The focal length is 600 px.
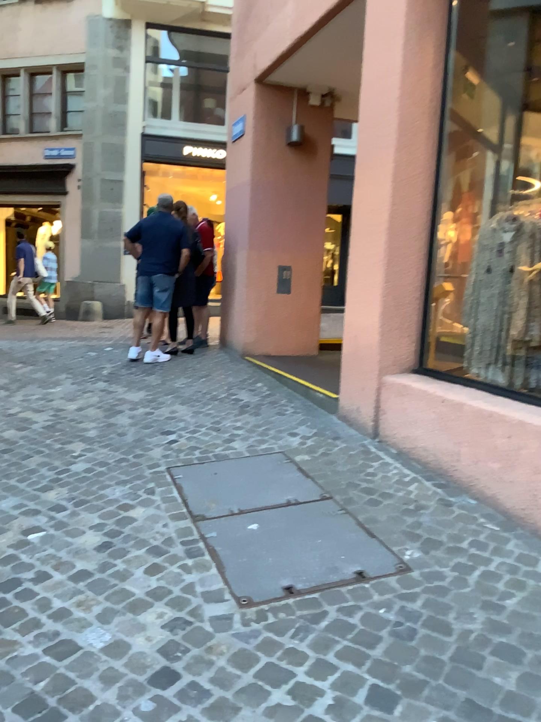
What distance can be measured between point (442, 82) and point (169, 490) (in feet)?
9.39

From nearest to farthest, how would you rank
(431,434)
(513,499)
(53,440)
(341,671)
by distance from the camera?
(341,671), (513,499), (431,434), (53,440)

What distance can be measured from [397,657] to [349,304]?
2.60 metres

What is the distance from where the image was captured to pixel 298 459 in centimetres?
346

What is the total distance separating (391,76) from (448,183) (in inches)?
30.4

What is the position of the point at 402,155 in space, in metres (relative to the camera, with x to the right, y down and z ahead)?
(0.83, -1.23, 3.72)

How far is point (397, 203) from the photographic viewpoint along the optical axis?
12.3 ft

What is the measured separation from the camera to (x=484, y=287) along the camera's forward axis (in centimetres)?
371

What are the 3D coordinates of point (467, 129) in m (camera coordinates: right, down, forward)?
(1.24, -1.39, 3.73)

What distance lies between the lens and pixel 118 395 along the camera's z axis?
479 centimetres

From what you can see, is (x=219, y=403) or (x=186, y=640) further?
(x=219, y=403)

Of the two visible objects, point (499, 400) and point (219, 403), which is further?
point (219, 403)

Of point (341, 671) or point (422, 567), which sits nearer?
point (341, 671)

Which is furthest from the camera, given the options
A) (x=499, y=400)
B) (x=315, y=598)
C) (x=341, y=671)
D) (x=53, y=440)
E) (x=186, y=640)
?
(x=53, y=440)

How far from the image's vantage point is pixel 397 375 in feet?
12.4

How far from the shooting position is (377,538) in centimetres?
255

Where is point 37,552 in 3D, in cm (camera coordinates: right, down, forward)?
(-95, 82, 244)

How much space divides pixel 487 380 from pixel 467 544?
1.41m

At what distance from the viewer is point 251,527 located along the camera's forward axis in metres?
2.67

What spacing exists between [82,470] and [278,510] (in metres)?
1.19

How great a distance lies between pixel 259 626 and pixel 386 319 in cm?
234

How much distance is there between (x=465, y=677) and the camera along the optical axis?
1.74m

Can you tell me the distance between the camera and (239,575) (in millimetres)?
2277
